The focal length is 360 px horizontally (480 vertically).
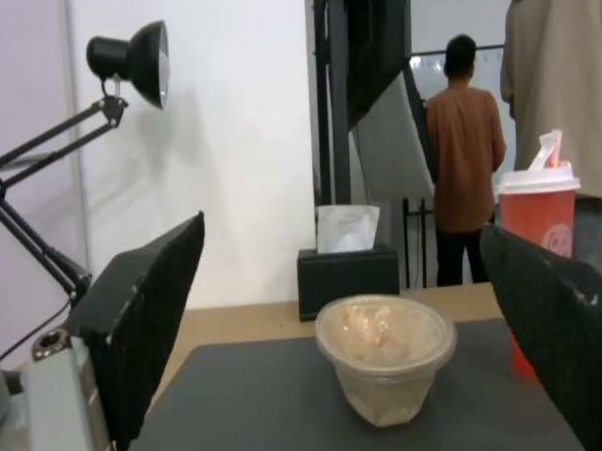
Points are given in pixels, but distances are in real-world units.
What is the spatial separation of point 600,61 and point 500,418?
96.9cm

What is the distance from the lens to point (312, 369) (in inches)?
19.27

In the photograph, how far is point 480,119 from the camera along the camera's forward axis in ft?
6.696

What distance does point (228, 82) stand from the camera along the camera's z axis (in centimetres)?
83.3

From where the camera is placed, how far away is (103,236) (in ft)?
2.748

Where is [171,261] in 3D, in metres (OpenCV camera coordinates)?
(-0.038, 0.008, 0.107)

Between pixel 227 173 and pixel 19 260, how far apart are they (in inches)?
19.08

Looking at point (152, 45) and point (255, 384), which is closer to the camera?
point (255, 384)

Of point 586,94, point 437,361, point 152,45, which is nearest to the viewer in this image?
point 437,361

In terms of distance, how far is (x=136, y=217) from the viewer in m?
0.837

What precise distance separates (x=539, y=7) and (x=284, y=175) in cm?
90.2

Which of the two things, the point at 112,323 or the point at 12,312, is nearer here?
the point at 112,323

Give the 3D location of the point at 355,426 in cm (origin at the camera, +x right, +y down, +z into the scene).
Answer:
(5.7, 15.7, 36.5)

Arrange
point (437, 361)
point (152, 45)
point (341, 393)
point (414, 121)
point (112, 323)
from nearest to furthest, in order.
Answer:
point (112, 323) < point (437, 361) < point (341, 393) < point (152, 45) < point (414, 121)

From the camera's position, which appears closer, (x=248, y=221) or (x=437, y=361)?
(x=437, y=361)

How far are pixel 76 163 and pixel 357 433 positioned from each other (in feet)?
2.535

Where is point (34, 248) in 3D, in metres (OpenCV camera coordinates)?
(-0.477, 0.032, 0.650)

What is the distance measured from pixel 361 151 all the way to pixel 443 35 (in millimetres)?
1166

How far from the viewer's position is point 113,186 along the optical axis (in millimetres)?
836

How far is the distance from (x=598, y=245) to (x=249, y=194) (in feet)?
3.151

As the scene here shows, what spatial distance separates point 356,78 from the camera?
0.956 meters

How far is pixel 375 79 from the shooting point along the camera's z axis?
0.870m

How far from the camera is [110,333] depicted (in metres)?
0.079
